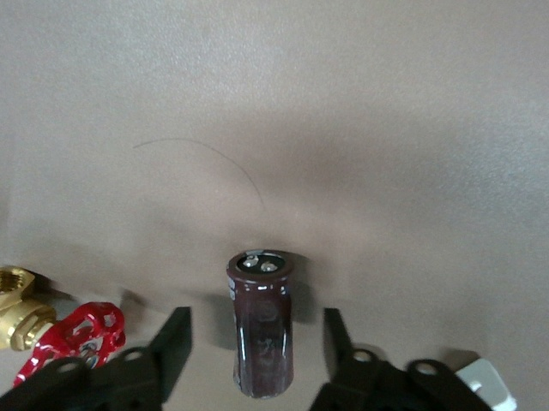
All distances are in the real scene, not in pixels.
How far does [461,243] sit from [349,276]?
5.3 cm

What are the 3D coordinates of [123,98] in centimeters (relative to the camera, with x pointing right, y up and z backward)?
(-6.7, 4.8, -14.4)

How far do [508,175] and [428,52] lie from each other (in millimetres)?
62

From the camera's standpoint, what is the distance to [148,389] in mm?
89

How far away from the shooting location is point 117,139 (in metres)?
0.150

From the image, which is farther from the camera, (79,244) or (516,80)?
(79,244)

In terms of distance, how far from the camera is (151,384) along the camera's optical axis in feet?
0.298

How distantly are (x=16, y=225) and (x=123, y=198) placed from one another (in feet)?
0.200

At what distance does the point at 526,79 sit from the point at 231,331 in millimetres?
174

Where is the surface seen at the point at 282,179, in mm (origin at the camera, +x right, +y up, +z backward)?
(2, 13, -148)

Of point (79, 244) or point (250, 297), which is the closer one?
point (250, 297)

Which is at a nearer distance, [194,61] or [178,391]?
[194,61]

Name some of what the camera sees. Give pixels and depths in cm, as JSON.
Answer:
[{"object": "brass valve", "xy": [21, 304], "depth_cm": 15.9}, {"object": "dark brown capacitor", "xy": [262, 335], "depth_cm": 13.9}]

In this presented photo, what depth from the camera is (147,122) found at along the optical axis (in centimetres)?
14.6

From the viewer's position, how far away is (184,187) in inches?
6.04

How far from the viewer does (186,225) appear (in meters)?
0.159

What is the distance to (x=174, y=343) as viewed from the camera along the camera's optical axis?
0.136 m

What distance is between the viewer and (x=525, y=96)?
0.428 feet
